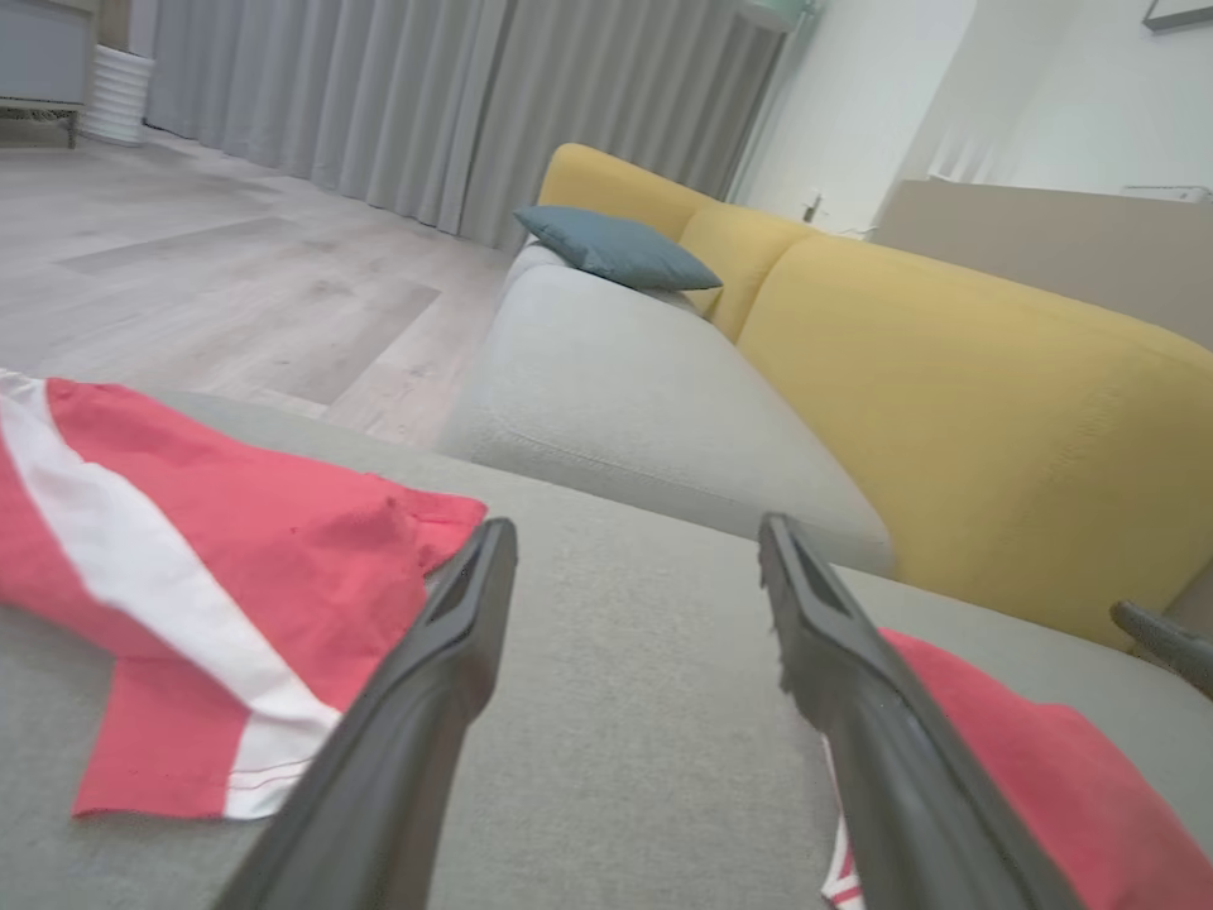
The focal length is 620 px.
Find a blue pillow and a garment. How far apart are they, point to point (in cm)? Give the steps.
Blue pillow: at (613, 248), depth ~ 165.5 cm
Garment: at (225, 558), depth ~ 23.4 cm
Offset in the image plane ~ 66.7 cm
Depth offset = 165.5 - 23.4 = 142.1 cm
Straight-line distance = sqrt(offset in the image plane**2 + depth offset**2) = sqrt(66.7**2 + 142.1**2) = 157.0 cm
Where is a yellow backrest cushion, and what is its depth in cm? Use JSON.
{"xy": [1045, 434], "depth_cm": 67.2}
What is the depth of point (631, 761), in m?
0.263
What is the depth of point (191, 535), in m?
0.237
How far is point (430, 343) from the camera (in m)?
1.773
